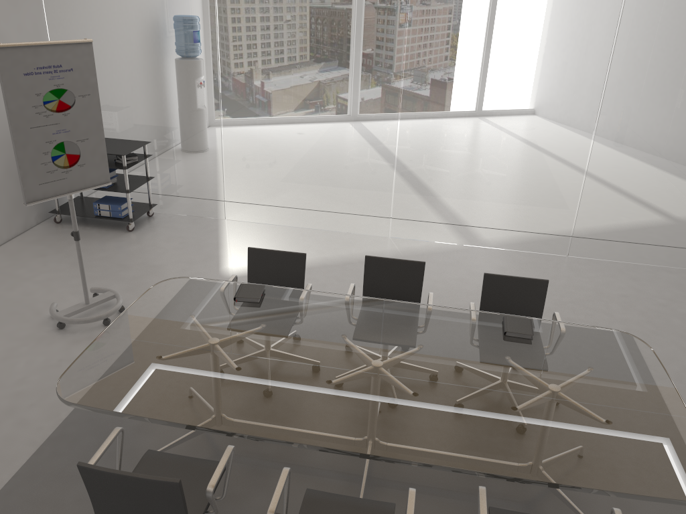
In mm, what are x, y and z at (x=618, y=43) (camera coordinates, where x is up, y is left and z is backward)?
(1918, -2473, -5342)

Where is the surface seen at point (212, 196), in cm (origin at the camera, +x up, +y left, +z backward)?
(68, 147, -668)

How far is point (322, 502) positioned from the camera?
2644 mm

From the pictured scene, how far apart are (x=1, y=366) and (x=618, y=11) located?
5735mm

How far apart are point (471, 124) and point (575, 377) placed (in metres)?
3.39

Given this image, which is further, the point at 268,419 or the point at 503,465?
the point at 268,419

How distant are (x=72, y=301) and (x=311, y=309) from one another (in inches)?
98.4

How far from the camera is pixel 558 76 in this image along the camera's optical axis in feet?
18.2

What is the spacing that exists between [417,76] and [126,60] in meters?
3.03

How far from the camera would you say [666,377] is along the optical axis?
3.11 meters

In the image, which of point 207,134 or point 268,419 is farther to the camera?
point 207,134

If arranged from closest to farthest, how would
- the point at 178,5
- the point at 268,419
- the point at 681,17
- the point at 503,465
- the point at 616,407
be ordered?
the point at 503,465, the point at 268,419, the point at 616,407, the point at 681,17, the point at 178,5

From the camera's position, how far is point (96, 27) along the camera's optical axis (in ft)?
20.1

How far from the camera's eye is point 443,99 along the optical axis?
5809 millimetres

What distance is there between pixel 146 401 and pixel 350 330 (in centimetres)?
117

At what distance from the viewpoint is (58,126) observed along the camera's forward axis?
4.14 m

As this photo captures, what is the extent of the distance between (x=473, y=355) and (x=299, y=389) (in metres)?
0.98

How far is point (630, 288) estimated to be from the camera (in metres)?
5.62

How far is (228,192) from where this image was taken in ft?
21.7

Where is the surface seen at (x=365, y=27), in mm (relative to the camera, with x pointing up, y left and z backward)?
(2193, -214, -5660)

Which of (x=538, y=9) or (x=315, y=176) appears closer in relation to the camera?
(x=538, y=9)

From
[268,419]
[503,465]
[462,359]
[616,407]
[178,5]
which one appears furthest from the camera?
[178,5]

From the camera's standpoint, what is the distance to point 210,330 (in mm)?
3340
